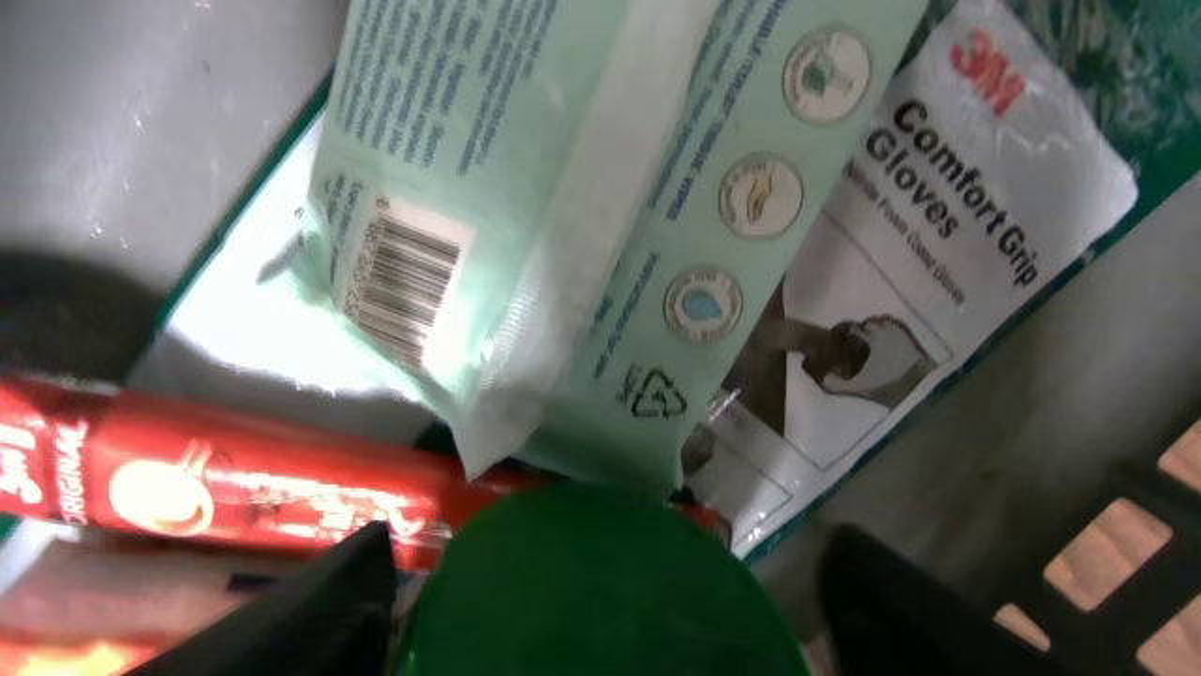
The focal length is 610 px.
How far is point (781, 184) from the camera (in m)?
0.096
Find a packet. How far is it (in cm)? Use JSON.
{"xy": [507, 100], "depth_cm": 8.8}
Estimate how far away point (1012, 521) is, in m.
0.161
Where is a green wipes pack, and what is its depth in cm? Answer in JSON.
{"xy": [798, 57], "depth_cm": 8.9}
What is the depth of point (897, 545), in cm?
16.3
